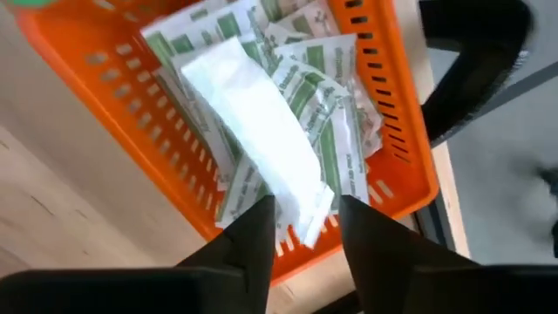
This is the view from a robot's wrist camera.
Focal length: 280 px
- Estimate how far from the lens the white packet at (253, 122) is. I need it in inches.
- Somewhere near 4.3 inches.
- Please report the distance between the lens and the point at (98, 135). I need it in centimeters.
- 15.4 centimeters.
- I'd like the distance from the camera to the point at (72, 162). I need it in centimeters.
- About 15.7 centimeters from the camera.
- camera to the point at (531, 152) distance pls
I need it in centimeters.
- Looks like 143.5 centimeters.
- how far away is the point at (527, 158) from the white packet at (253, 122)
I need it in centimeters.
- Best guess: 184.7 centimeters.
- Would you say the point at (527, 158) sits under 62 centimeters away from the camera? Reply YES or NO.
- NO
